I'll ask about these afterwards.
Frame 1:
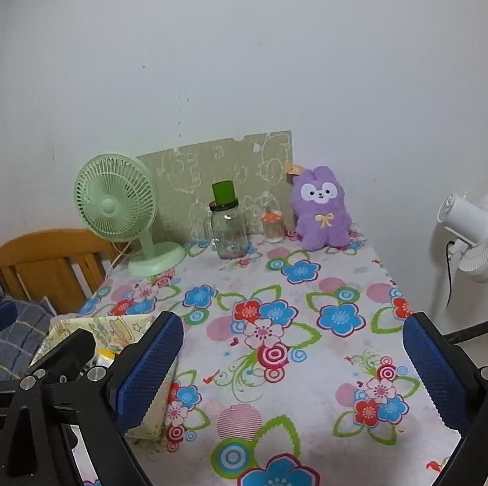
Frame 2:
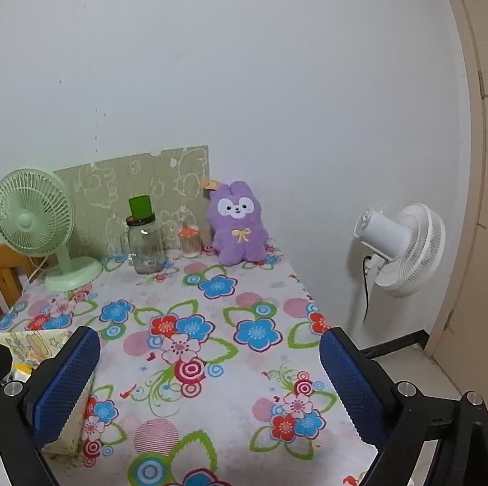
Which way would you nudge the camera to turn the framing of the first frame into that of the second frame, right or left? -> Right.
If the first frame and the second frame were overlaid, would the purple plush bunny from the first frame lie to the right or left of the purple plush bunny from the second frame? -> Right.
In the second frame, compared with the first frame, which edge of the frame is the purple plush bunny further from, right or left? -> Right.
